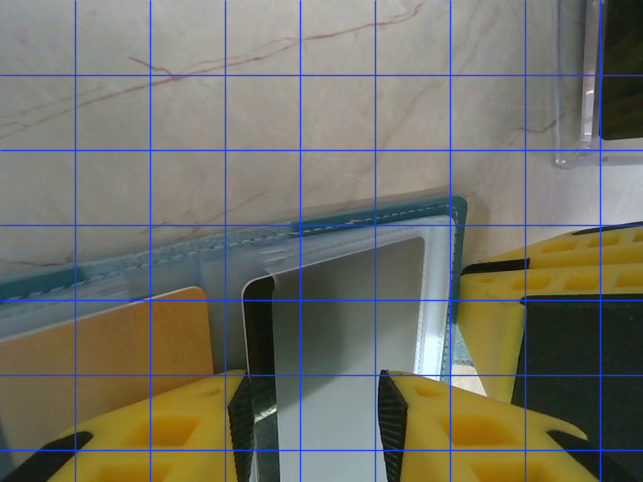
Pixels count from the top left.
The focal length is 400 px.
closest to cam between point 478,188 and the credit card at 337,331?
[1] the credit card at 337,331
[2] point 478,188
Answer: [1]
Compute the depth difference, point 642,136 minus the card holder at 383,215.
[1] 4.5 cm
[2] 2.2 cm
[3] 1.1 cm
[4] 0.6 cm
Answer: [2]
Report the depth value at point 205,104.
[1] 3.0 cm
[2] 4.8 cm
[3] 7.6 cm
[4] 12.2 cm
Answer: [3]
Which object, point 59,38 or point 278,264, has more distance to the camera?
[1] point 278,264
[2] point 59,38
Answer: [1]
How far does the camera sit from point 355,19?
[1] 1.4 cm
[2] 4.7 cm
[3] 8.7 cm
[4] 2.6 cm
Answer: [3]
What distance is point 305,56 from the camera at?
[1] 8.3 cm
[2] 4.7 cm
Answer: [1]
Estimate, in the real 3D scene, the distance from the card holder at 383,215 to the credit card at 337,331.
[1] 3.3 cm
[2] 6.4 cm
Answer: [1]
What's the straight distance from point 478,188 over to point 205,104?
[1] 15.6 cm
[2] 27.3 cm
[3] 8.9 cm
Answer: [3]
